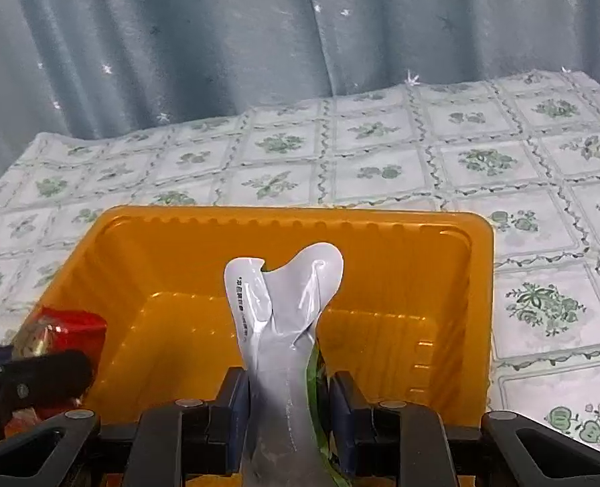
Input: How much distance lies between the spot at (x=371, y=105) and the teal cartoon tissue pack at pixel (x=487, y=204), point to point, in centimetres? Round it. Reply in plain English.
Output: No teal cartoon tissue pack in view, so I can't say.
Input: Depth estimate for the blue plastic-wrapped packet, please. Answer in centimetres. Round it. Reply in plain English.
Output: I'd need a view that shows the blue plastic-wrapped packet, and this one doesn't.
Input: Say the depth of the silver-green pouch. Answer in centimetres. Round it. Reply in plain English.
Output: Approximately 14 cm.
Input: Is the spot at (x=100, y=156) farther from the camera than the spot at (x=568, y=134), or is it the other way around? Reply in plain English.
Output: That would be the spot at (x=100, y=156).
